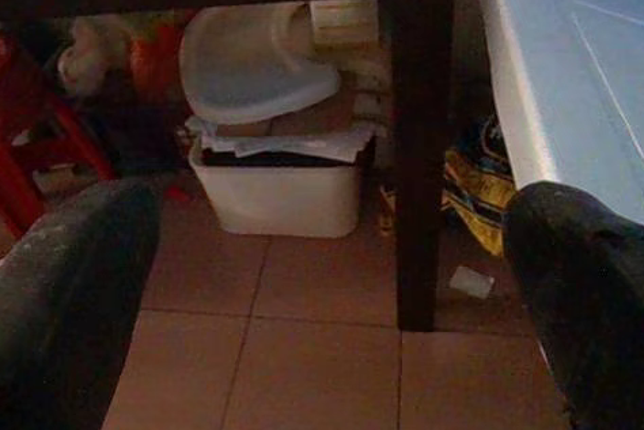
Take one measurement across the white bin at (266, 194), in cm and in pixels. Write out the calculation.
Real span: about 28.8 cm
Endpoints: (202, 184), (358, 210)
Span in the image = sqrt((358 - 202)^2 + (210 - 184)^2) = 158 px
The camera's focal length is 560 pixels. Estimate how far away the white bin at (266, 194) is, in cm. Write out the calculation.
Depth = focal length * real span / span in the image = 560 * 28.8 / 158 = 102.1 cm
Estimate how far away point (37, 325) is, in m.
0.060
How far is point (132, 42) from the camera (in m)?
1.169
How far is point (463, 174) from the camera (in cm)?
88.9
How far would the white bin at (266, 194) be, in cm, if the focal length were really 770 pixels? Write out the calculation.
Depth = focal length * real span / span in the image = 770 * 28.8 / 158 = 140.4 cm
